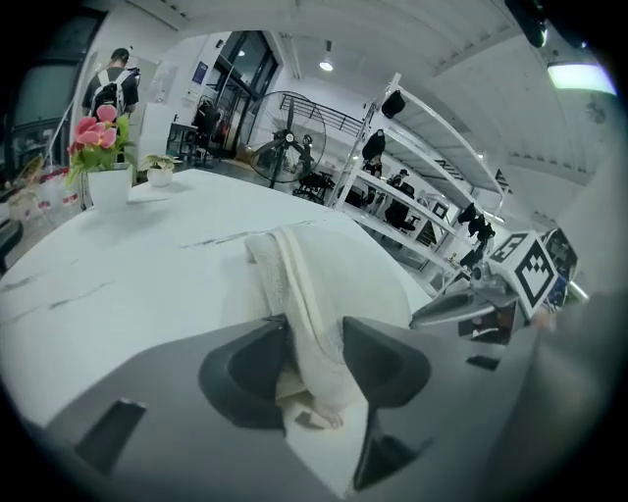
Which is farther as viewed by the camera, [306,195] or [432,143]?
[306,195]

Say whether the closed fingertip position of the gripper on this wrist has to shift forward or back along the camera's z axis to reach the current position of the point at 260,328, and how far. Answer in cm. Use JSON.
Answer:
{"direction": "back", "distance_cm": 3.7}

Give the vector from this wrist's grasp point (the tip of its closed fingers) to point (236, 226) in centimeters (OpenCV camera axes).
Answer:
(-13.8, -8.9, 12.5)

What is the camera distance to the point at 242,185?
1.519 ft

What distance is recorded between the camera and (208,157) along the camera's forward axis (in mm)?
3073

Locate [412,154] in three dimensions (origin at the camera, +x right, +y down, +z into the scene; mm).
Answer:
(922, -870, 1092)

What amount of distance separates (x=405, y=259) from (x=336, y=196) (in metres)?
1.557

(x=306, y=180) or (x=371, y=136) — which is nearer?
(x=371, y=136)

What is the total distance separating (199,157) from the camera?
2720 mm

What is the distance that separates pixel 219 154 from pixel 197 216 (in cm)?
497.3

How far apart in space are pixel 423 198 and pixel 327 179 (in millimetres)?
1635

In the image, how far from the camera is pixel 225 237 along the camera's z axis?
7.76 inches

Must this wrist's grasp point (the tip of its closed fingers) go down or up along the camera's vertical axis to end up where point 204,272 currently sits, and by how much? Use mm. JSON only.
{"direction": "up", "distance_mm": 28}

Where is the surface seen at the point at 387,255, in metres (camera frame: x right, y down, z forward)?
(0.221, 0.023, 0.417)

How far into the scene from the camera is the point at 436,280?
1.979 meters

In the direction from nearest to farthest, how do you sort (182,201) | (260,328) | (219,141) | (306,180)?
1. (260,328)
2. (182,201)
3. (306,180)
4. (219,141)

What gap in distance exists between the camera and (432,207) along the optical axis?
54.37 inches

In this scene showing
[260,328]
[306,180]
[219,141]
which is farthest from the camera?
[219,141]

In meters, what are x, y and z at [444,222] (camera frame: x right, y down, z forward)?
(1.417, -0.278, 1.291)

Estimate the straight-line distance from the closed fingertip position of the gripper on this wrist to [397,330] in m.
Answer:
0.058

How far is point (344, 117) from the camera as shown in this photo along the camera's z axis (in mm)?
5238

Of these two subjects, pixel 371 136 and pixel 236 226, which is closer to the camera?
pixel 236 226

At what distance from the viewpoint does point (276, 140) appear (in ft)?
3.441

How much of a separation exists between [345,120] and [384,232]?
22.475ft

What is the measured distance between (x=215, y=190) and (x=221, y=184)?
7.5 centimetres

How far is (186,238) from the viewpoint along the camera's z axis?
0.160 metres

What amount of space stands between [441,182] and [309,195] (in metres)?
2.148
